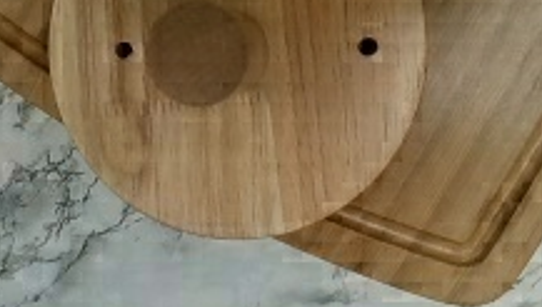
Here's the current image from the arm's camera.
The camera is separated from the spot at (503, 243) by 31.3 cm.
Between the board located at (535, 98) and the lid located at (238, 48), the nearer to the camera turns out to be the lid.
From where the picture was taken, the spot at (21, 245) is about 34.9 cm away.
